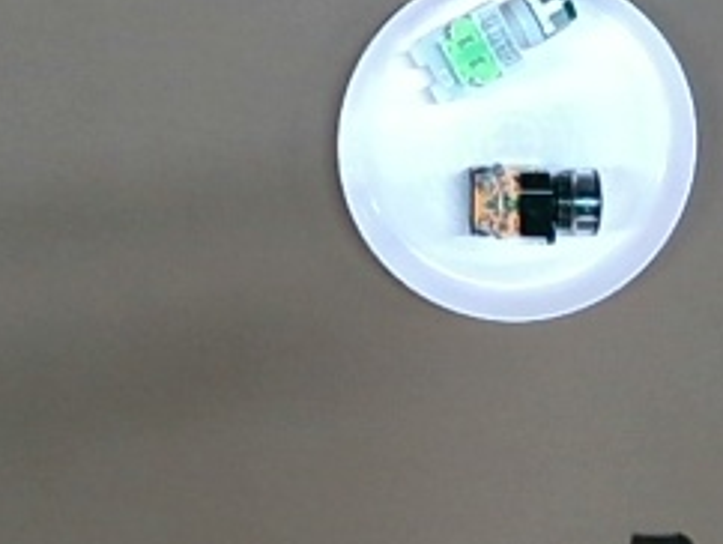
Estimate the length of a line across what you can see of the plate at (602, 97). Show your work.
Physical size: about 18.4 cm
Opposite edges: (339, 143), (694, 143)
Size in the image = 694 - 339 = 355 px
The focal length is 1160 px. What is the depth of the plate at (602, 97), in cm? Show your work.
Distance = focal length * physical size / size in the image = 1160 * 18.4 / 355 = 60.1 cm
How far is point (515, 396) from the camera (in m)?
0.626
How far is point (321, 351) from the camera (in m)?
0.624
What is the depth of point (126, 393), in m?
0.627
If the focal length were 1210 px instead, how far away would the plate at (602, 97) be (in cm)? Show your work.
Distance = focal length * physical size / size in the image = 1210 * 18.4 / 355 = 62.7 cm
